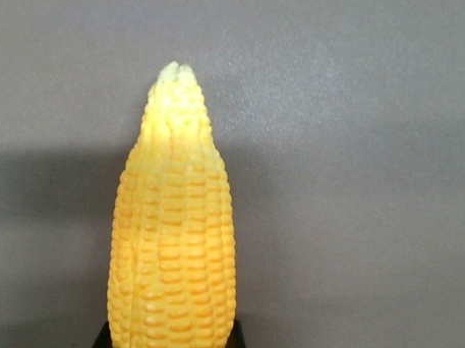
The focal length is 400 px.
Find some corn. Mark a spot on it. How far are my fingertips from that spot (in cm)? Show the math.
Where the fingertips would meet: pixel (173, 339), depth ≈ 16.4 cm
Corn: pixel (172, 250), depth ≈ 12.5 cm
Forward = object depth - fingertip depth = 12.5 - 16.4 = -3.9 cm
Right of the fingertips ≈ 0.2 cm
Down from the fingertips ≈ -4.2 cm
Total distance = √(forward² + right² + down²) = √((-3.9)² + 0.2² + (-4.2)²) = 5.7 cm
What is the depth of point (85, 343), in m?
0.159
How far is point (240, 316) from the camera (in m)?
0.158
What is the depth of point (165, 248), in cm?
12.5
